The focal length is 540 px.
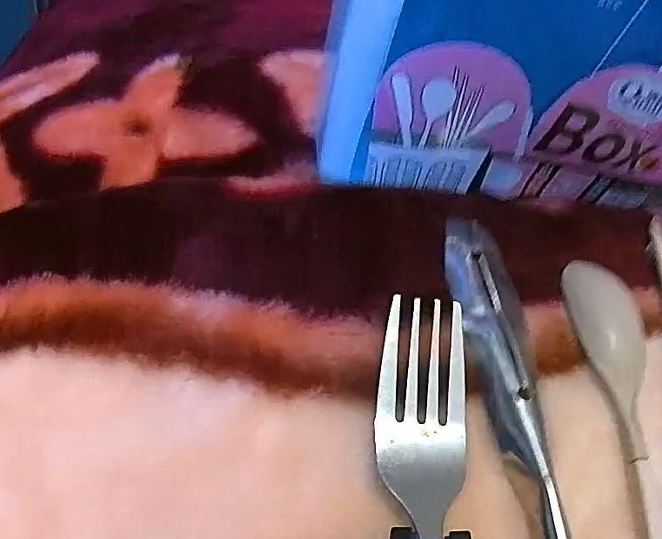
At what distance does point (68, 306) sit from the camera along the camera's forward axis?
156 millimetres

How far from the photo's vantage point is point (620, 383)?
0.145 m

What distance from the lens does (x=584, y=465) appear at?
13.1cm

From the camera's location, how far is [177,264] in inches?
6.56

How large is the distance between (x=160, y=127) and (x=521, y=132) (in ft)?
0.495

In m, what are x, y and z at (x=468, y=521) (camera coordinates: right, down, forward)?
(0.033, 0.062, 0.120)

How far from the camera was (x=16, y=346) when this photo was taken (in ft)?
0.480

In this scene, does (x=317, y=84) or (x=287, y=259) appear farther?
(x=317, y=84)

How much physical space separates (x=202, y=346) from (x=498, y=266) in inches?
3.89

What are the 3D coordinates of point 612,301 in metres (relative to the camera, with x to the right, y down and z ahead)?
(0.095, 0.008, 0.166)

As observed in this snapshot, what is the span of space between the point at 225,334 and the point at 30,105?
0.183 metres

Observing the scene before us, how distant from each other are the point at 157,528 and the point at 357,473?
0.053 meters

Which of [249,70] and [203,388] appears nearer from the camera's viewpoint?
[203,388]

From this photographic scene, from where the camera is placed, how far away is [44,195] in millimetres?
211

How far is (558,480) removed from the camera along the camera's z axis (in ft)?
0.418

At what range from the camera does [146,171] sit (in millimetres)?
220

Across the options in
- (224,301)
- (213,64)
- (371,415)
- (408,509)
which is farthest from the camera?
(213,64)

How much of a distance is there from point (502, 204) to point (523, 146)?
2.6 cm

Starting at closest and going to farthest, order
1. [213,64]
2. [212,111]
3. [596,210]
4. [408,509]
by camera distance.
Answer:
[408,509] < [596,210] < [212,111] < [213,64]

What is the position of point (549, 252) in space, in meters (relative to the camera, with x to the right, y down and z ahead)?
(0.078, -0.009, 0.184)

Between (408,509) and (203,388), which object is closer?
(408,509)

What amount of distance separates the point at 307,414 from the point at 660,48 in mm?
157

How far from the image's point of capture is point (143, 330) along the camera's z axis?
5.92 inches
